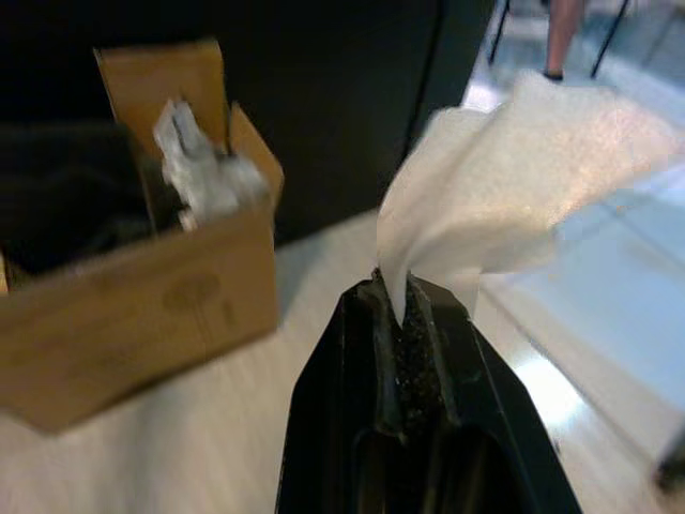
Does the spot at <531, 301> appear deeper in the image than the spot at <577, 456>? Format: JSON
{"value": true}
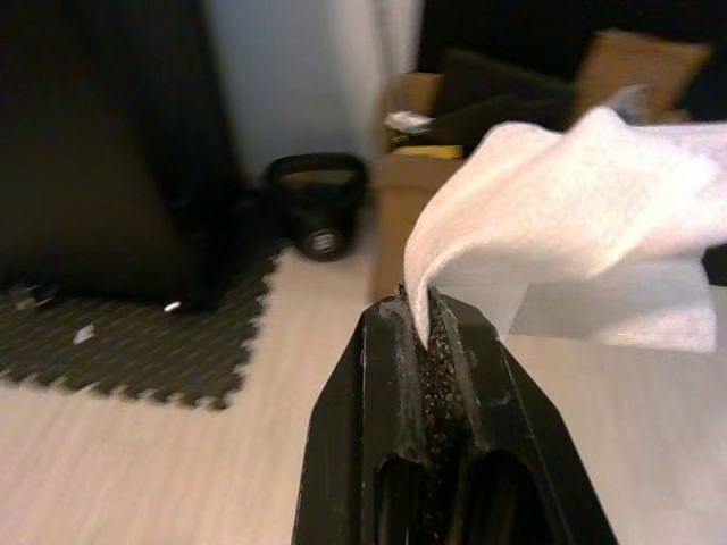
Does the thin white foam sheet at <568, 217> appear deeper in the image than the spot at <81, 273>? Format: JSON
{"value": false}
